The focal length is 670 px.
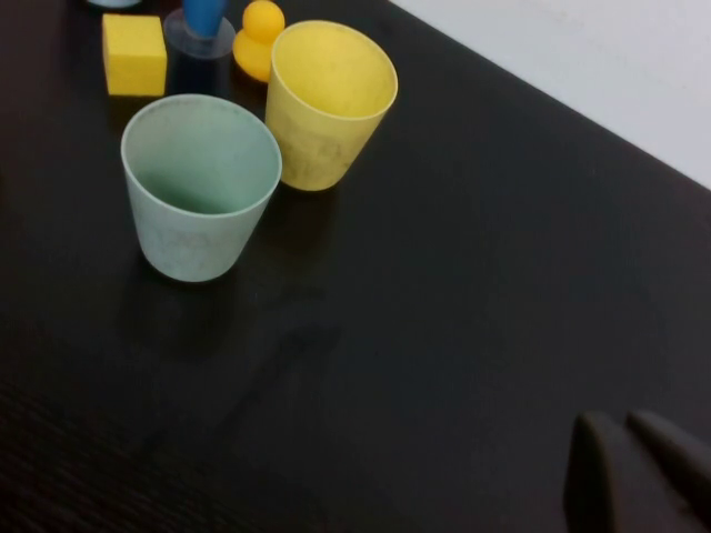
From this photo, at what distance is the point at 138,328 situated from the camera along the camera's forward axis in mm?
394

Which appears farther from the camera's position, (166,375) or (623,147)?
(623,147)

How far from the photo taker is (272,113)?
1.503 feet

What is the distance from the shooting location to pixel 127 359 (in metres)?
0.381

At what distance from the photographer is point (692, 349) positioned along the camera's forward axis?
538 mm

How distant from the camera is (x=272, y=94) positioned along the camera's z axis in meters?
0.447

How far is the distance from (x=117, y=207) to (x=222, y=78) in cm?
14.7

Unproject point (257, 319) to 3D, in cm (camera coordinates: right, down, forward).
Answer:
(-5.7, 2.8, 42.4)

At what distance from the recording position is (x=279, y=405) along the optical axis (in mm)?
399

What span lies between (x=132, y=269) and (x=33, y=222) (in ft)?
0.208

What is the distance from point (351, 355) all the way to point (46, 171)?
225 millimetres

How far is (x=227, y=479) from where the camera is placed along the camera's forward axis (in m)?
0.366

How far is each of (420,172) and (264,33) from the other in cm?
15.9

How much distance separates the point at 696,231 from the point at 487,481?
1.130 feet

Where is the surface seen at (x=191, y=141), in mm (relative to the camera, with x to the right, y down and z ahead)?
(-96, -82, 416)

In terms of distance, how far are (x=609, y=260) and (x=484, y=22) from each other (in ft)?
0.852

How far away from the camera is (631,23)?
1.950 feet

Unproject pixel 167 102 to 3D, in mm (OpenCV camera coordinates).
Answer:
(-102, -98, 384)

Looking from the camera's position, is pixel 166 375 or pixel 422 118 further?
pixel 422 118

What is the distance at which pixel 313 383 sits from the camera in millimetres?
415
